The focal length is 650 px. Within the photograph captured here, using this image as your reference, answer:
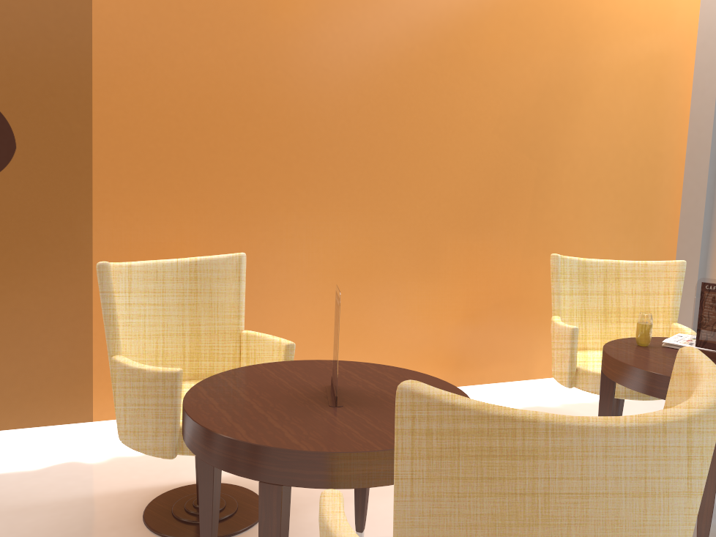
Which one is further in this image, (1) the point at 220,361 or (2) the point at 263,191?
(2) the point at 263,191

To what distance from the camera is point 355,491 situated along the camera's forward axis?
2416 mm

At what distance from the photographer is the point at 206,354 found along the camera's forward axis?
9.40 feet

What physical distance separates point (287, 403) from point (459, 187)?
2.41m

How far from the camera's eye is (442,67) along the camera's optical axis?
12.6 feet

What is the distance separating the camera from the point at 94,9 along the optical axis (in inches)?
121

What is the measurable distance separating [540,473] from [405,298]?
3.00 meters

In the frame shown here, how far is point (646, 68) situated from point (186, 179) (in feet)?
10.6

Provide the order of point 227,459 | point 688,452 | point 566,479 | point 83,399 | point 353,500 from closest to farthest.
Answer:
point 566,479
point 688,452
point 227,459
point 353,500
point 83,399

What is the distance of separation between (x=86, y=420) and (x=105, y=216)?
3.37 feet

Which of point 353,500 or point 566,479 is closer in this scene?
point 566,479

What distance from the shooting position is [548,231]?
14.1 ft

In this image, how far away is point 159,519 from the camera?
99.8 inches

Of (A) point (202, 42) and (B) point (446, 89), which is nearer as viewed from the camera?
(A) point (202, 42)

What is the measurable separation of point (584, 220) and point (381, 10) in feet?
6.45

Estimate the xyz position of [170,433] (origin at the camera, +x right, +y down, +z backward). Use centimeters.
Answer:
(-65, 57, -225)

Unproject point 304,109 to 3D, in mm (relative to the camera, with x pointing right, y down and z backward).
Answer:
(-293, -865, -3534)

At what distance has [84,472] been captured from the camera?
294 centimetres

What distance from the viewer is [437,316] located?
159 inches

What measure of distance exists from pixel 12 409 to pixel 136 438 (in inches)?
47.2

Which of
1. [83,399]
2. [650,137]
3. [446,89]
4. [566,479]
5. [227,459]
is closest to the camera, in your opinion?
[566,479]

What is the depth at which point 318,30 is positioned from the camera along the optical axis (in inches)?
138

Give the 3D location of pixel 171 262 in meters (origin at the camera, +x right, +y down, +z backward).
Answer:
(-0.80, -0.03, -2.79)
